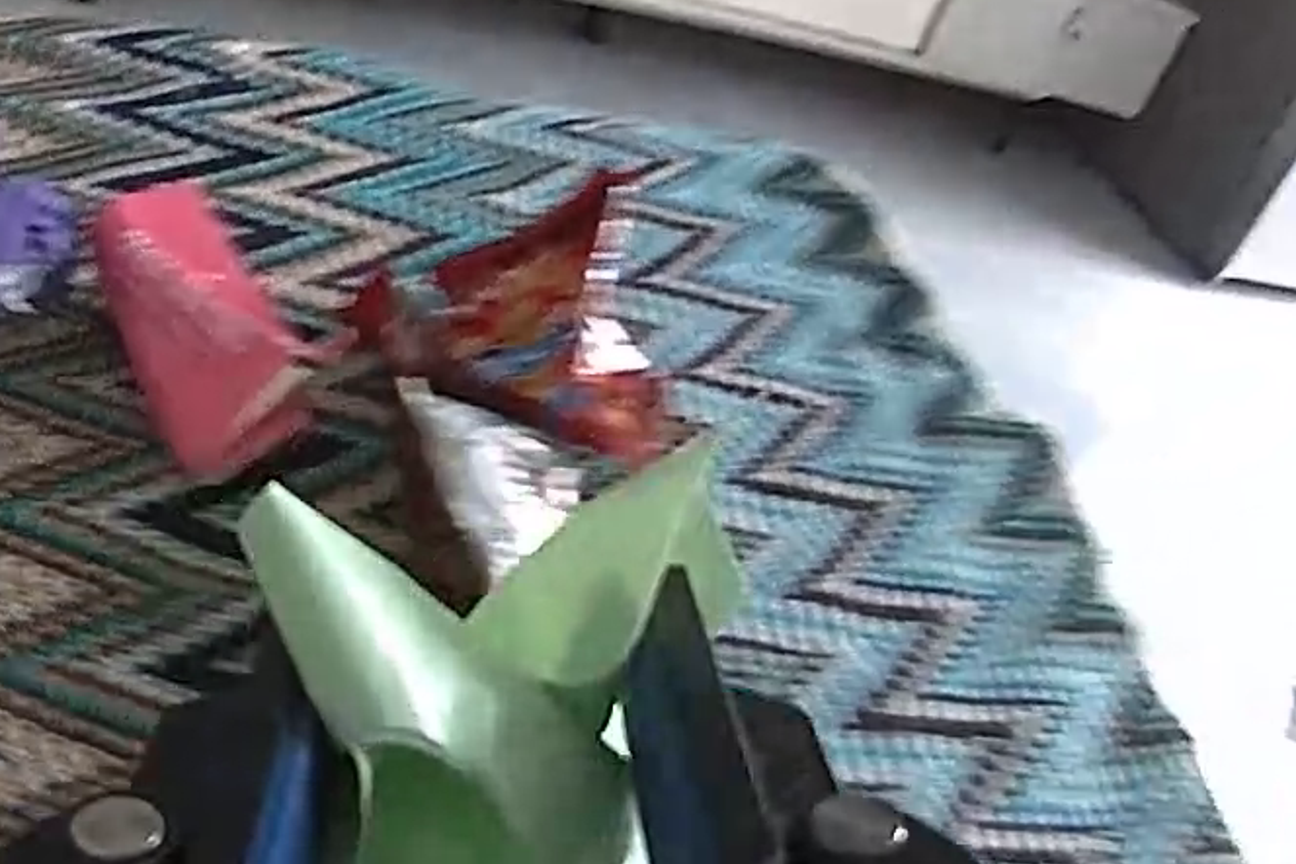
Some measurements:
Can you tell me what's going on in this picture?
A gripper holds a curled, shiny green sheet above a zigzag-patterned rug where pink, purple and red crumpled wrappers or packets are scattered.

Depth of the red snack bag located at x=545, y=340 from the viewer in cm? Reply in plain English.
It's about 30.4 centimetres away.

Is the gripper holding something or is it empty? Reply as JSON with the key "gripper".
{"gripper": "holding something"}

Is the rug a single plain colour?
No, it has a multicoloured zigzag pattern.

